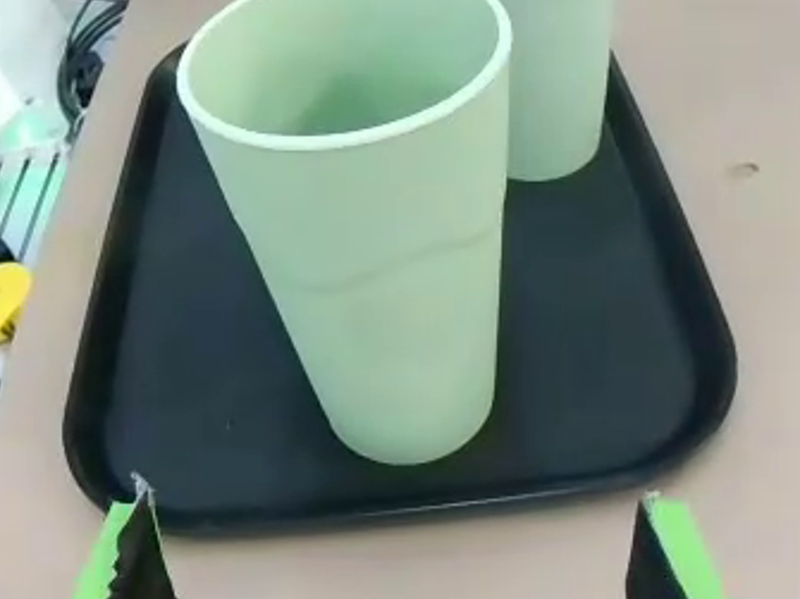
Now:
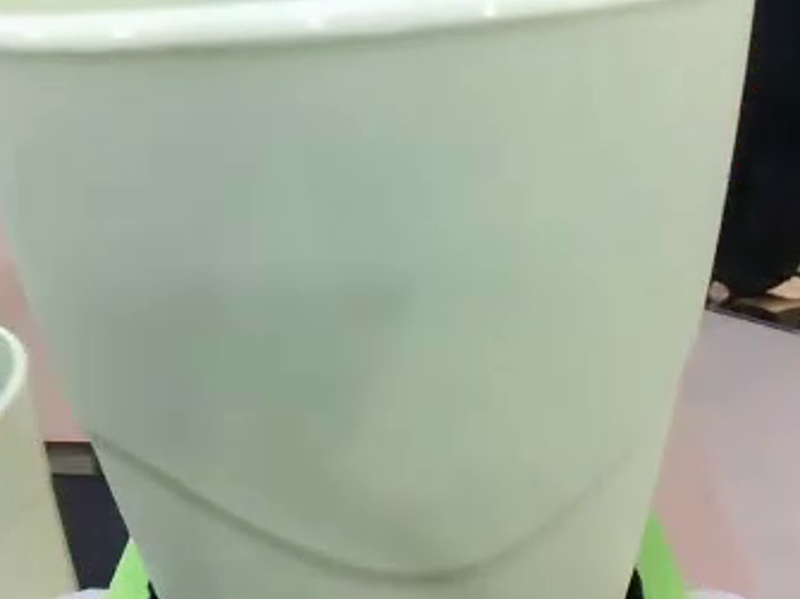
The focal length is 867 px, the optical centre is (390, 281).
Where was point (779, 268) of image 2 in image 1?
out of view
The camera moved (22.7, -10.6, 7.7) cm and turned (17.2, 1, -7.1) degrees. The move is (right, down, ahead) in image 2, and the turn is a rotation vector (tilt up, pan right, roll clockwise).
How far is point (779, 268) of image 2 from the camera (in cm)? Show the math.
Same point in image 1: out of view, so can't triangulate
Depth: about 209.6 cm
